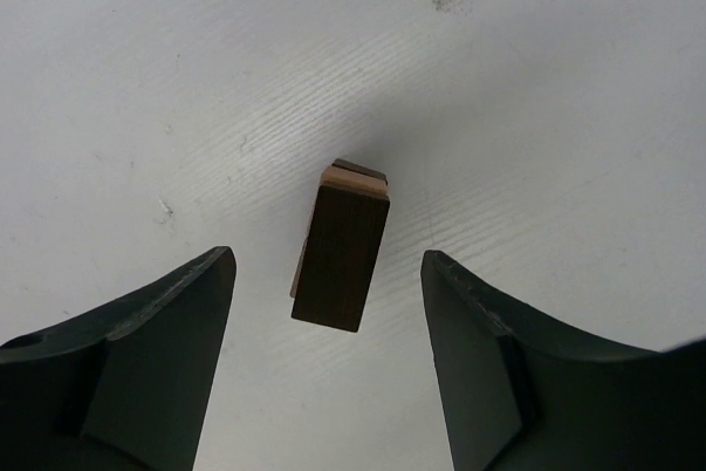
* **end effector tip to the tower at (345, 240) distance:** 1.5 inches
